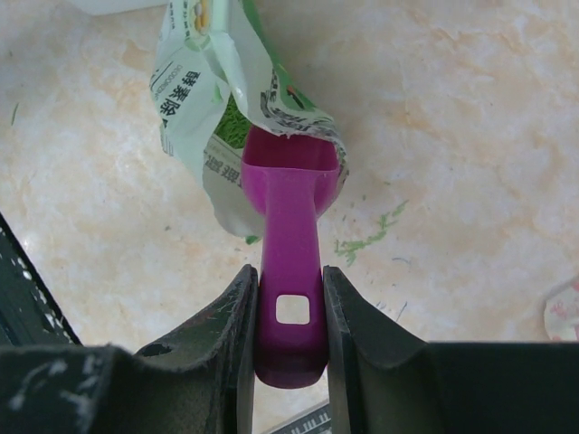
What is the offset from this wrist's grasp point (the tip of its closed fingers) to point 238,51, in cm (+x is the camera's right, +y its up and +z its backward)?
(-3.1, 11.4, -7.2)

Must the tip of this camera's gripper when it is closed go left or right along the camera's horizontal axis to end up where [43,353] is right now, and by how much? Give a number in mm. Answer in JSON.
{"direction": "left", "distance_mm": 24}

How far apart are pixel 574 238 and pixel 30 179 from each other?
2.000 ft

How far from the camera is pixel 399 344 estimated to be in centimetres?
7.6

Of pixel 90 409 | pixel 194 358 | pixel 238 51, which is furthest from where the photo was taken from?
pixel 238 51

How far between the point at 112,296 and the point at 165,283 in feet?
0.218

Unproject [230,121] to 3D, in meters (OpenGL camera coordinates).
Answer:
(-0.035, 0.057, -0.235)

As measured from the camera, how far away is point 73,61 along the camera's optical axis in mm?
467

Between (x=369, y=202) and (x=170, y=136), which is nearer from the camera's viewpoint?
(x=170, y=136)

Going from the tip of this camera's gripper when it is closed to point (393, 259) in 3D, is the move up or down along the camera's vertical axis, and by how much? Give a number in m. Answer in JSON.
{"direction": "down", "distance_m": 0.024}

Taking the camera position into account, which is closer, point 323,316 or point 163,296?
point 323,316

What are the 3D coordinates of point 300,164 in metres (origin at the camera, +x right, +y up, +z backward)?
(0.007, 0.029, -0.215)

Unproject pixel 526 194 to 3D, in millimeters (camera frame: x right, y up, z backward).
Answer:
(243, 23, -389)

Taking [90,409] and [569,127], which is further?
[569,127]

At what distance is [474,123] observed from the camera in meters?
0.397

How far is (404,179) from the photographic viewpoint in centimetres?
40.8

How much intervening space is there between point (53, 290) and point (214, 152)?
0.363 m

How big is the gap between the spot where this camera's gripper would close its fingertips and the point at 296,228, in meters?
0.018

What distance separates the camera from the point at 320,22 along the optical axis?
1.382 ft

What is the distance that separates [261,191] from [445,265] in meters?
0.271

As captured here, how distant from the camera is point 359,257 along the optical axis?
1.363 feet

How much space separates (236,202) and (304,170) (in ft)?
0.167

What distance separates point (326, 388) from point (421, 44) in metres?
0.381

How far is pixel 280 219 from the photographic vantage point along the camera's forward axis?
0.162m

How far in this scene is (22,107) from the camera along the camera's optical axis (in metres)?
0.478

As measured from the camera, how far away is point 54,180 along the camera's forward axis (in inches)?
18.55

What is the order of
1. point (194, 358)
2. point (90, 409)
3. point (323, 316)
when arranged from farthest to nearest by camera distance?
1. point (323, 316)
2. point (194, 358)
3. point (90, 409)
